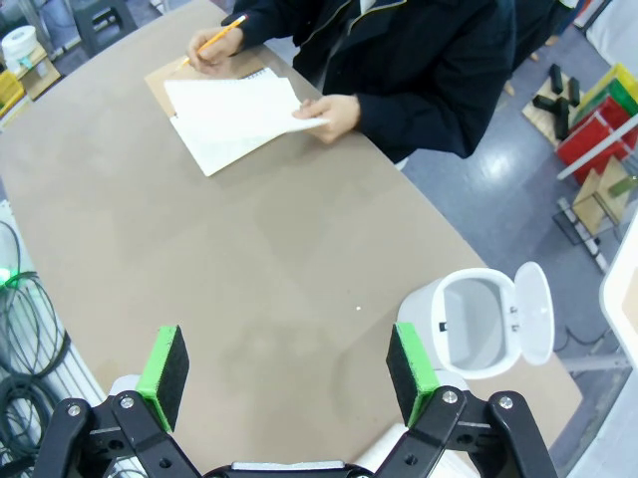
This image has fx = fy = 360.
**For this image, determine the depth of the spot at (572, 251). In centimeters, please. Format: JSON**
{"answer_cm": 162.3}

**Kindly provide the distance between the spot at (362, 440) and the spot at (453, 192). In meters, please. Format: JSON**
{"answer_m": 1.394}

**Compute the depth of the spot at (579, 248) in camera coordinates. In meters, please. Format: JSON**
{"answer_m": 1.632}

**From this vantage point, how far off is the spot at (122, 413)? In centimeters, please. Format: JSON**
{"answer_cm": 8.6}

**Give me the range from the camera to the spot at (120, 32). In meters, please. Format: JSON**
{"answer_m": 1.677}

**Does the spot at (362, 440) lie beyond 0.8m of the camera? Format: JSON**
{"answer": false}

